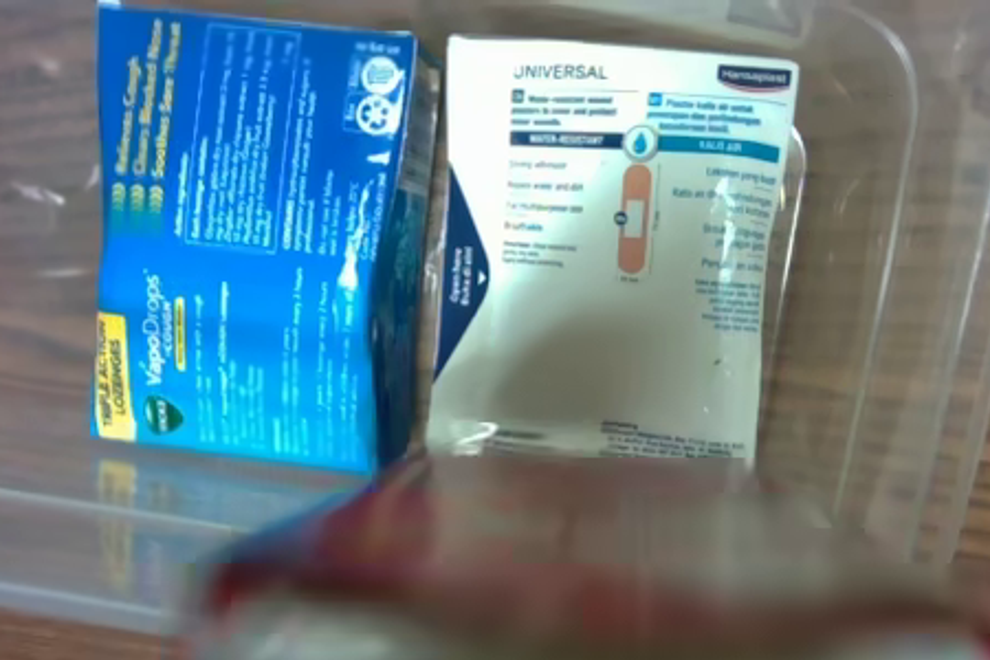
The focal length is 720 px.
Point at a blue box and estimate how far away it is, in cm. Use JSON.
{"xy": [267, 117], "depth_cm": 17.4}
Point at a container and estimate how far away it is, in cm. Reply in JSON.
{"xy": [42, 520], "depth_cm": 23.9}
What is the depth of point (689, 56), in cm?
16.7
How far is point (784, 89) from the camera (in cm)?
16.8
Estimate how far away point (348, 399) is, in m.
0.18
